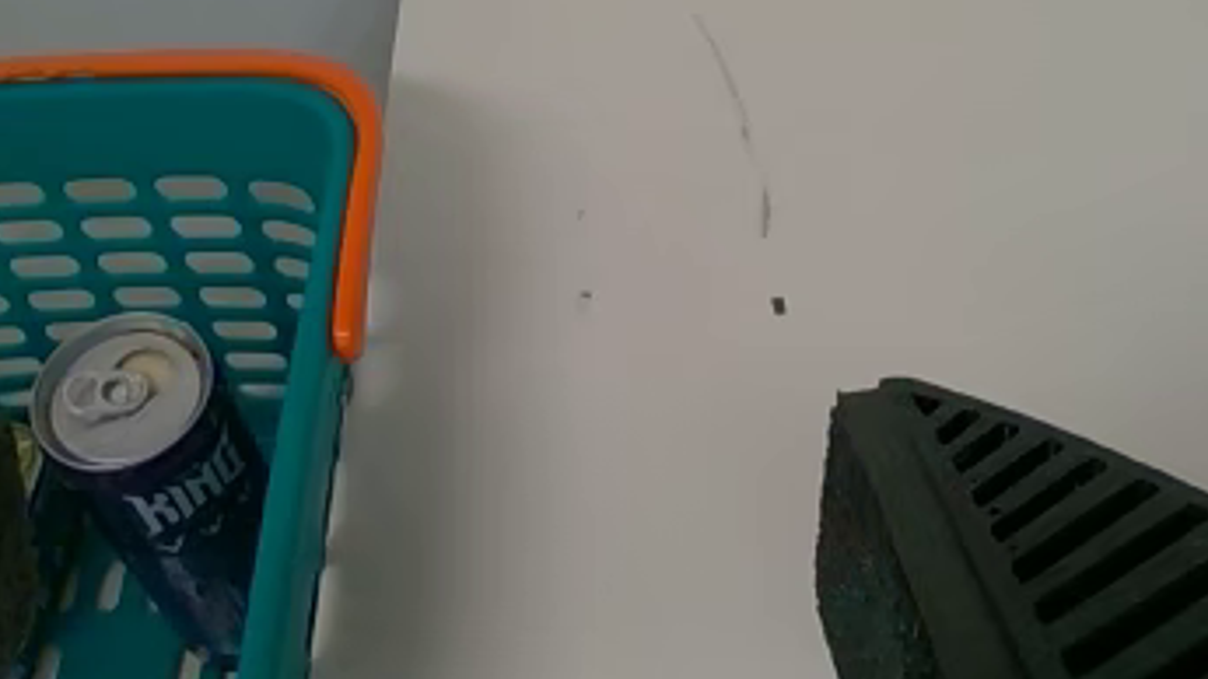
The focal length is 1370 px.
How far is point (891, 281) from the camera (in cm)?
41.0
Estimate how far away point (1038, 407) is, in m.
0.381
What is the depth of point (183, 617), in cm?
47.0
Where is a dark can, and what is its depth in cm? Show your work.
Location: (138, 425)
Edge pixels: (106, 532), (246, 431)
Size in the image = sqrt((246 - 106)**2 + (532 - 431)**2) = 173 px
True size ~ 5.1 cm
Depth = focal length * true size / size in the image = 1370 * 5.1 / 173 = 40.4 cm
